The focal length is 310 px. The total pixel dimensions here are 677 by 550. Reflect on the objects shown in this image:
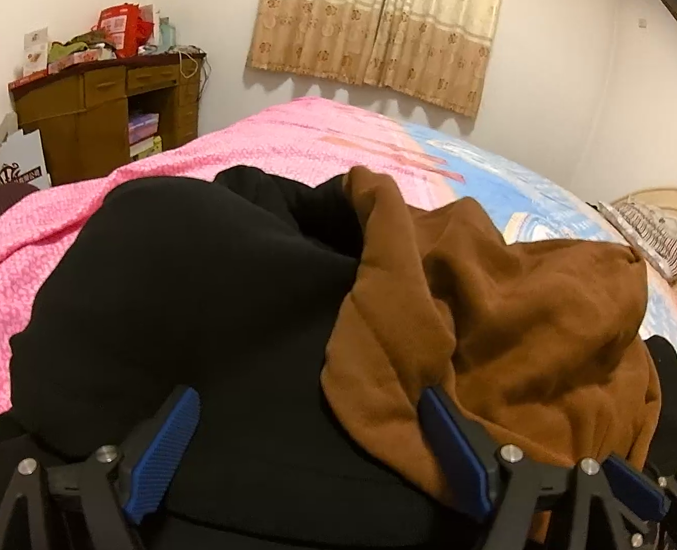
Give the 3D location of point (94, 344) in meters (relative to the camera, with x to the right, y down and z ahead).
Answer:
(-0.084, 0.022, 0.082)

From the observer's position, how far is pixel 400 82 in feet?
5.262

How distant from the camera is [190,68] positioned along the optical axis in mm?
1447

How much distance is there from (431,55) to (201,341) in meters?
2.041

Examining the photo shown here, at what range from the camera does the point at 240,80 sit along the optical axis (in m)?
1.695

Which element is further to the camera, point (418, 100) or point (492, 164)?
point (418, 100)

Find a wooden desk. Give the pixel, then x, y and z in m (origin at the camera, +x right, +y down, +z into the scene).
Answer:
[107, 107], at (-0.957, -0.764, 0.926)

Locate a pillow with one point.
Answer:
(652, 230)

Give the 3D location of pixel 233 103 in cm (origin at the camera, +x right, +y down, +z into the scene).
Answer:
(-67.0, -117.7, 178.9)

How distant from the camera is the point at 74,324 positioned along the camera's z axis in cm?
8.1

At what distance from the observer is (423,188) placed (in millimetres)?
399

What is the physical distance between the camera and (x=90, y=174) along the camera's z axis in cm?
98.5

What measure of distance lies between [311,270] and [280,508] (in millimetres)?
80

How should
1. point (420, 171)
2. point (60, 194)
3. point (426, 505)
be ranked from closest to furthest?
1. point (426, 505)
2. point (60, 194)
3. point (420, 171)

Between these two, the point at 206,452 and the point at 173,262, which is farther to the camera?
the point at 173,262

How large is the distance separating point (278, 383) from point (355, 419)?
2.8 cm

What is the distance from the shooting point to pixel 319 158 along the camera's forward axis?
0.385 meters

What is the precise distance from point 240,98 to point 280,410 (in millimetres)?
2168

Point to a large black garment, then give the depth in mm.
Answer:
(193,306), 99 mm

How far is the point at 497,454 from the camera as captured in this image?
6.3cm
